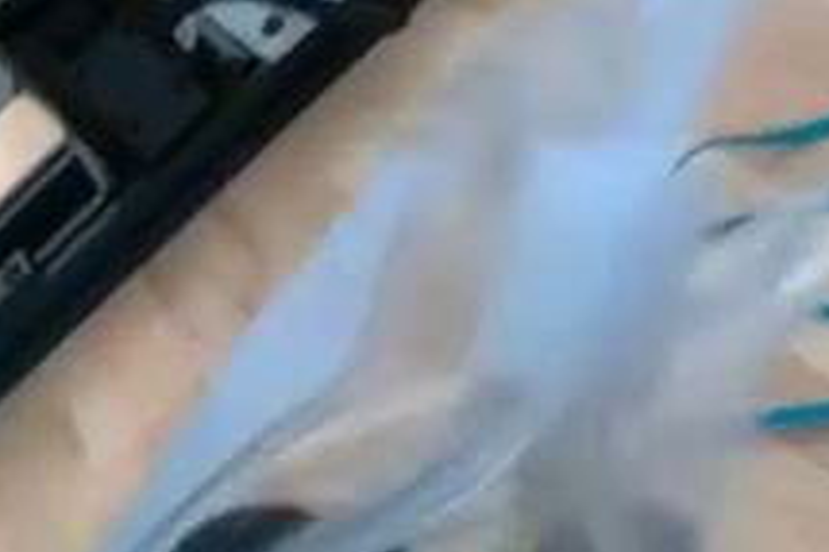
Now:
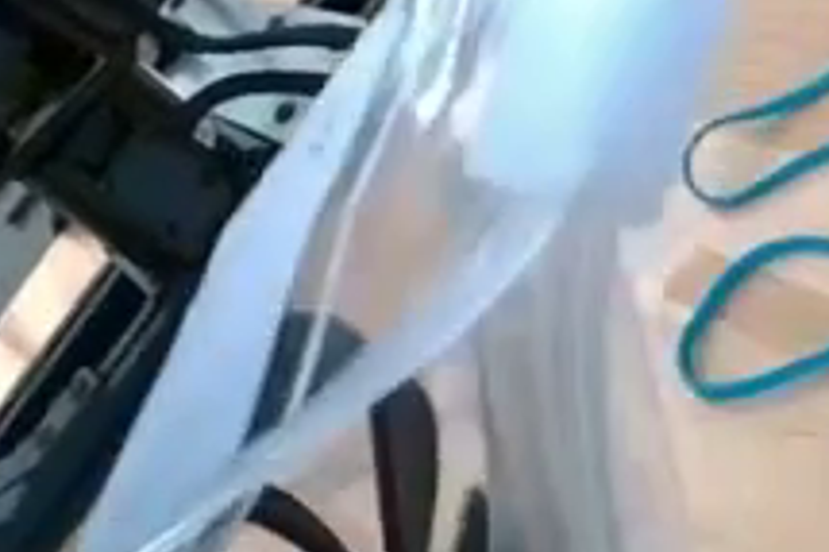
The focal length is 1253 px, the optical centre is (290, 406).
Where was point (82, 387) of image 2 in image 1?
[15, 272]
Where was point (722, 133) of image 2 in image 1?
[720, 153]
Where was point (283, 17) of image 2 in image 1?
out of view
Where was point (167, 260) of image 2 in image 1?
[126, 155]
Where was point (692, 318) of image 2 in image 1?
hidden
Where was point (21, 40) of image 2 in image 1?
out of view
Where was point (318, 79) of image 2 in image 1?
out of view
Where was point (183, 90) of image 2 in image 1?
out of view
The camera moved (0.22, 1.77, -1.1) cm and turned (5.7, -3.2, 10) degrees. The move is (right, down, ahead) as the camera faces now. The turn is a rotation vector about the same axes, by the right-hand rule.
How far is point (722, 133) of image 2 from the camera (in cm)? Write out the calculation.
In image 1: (720, 153)
Lens distortion: small
With the camera's turn undone = (720, 153) rotated by (-5.7, 3.2, -10) degrees = (751, 200)
Parallax in y = 200 - 133 = 67 px
Pixels from centre = 200 - 406 = -206 px
Depth = (focal length * move down - pixels from centre * move ahead) / parallax = (1253 * 1.77 - (-206) * (-1.1)) / 67 = (2217.81 - 226.6) / 67 = 1991.21 / 67 = 29.7 cm
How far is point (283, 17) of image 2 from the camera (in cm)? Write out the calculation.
In image 1: out of view, so can't triangulate
Estimated depth ≈ 44.4 cm
